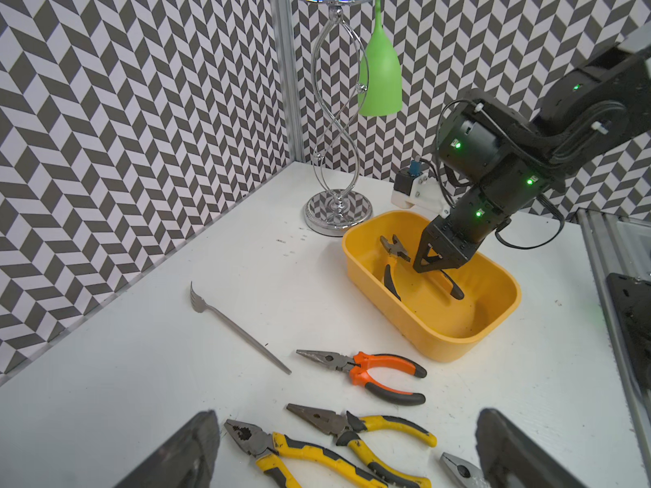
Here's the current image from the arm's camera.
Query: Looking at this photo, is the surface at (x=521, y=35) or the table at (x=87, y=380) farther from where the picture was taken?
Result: the surface at (x=521, y=35)
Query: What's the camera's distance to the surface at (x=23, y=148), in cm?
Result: roughly 33.9 cm
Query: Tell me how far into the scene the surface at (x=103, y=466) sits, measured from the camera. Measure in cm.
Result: roughly 27.5 cm
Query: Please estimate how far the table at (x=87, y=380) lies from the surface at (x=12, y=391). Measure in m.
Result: roughly 0.087 m
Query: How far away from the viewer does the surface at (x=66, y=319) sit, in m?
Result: roughly 0.408 m
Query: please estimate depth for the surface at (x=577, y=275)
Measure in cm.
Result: roughly 44.3 cm
